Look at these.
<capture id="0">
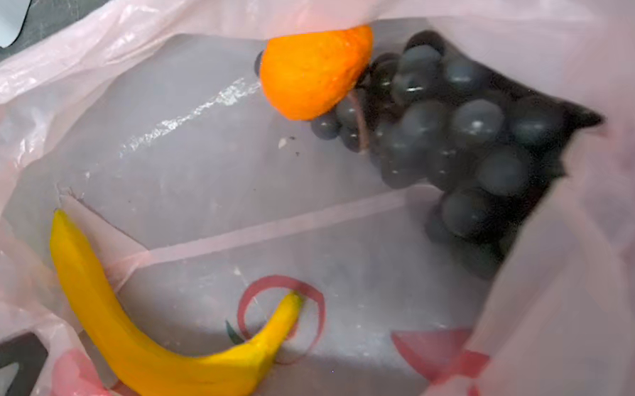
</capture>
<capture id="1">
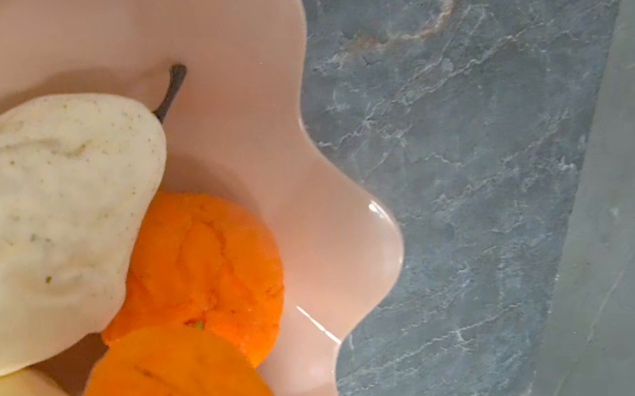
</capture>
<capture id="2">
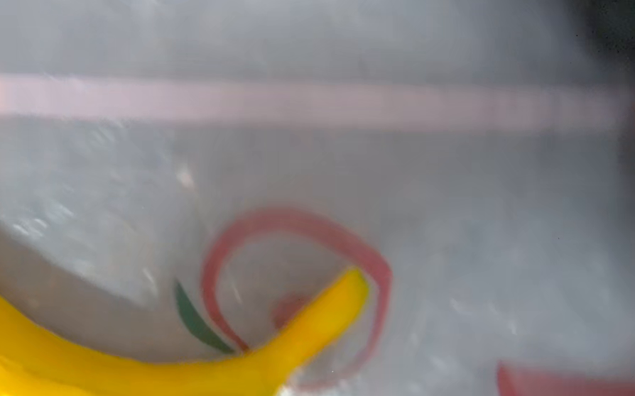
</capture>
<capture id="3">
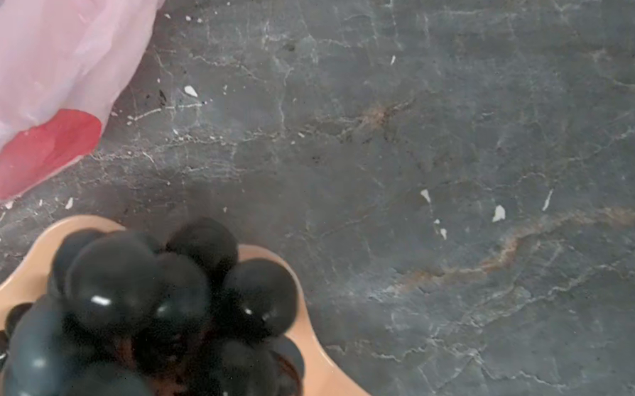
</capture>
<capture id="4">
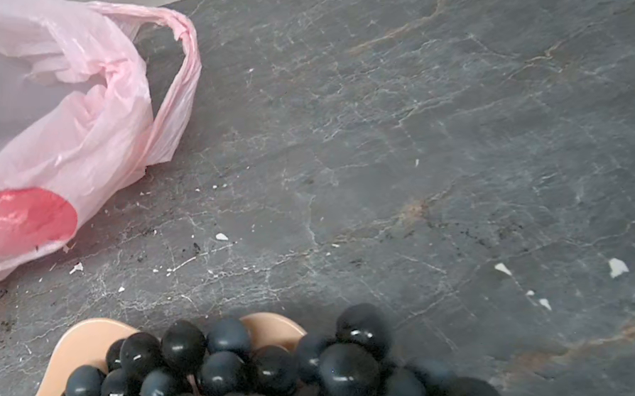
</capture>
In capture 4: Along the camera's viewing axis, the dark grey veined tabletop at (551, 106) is 0.37 metres out.
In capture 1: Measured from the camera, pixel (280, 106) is 0.17 metres away.
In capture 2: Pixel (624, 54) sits 0.14 metres from the camera.
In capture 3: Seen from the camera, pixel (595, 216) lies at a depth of 0.37 metres.
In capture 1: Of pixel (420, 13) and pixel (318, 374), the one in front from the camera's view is pixel (318, 374).
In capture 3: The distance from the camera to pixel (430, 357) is 0.32 metres.
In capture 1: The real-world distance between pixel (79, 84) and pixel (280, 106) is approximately 0.07 metres.
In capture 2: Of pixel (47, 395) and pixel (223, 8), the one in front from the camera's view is pixel (47, 395).
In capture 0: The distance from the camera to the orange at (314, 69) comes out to 0.23 metres.
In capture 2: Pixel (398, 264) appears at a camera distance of 0.14 metres.
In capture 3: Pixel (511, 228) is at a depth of 0.35 metres.
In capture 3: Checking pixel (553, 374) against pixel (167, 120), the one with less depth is pixel (167, 120).
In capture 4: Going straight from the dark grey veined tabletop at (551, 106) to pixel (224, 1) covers 0.32 metres.
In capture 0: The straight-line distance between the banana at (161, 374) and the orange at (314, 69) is 0.17 metres.
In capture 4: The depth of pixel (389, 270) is 0.30 metres.
